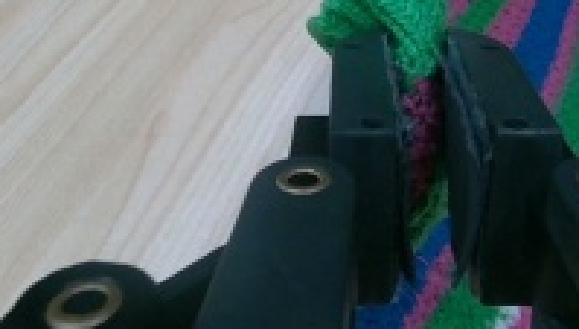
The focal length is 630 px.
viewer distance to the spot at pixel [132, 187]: 9 in
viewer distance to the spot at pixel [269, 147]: 8 in
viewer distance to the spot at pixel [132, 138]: 9 in
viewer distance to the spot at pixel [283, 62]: 9 in
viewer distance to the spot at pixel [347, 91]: 3 in
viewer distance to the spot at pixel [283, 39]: 9 in
